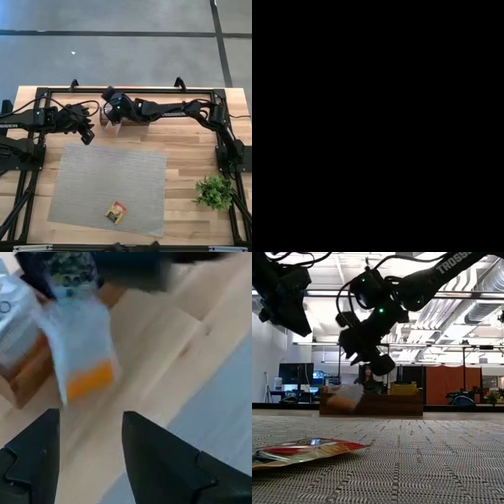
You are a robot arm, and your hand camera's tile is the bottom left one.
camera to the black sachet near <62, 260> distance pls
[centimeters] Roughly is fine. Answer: ~27 centimetres.
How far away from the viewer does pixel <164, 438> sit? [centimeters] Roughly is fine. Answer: ~9 centimetres.
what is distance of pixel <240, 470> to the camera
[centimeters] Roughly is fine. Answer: ~30 centimetres.
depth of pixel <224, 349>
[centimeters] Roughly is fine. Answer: ~34 centimetres.
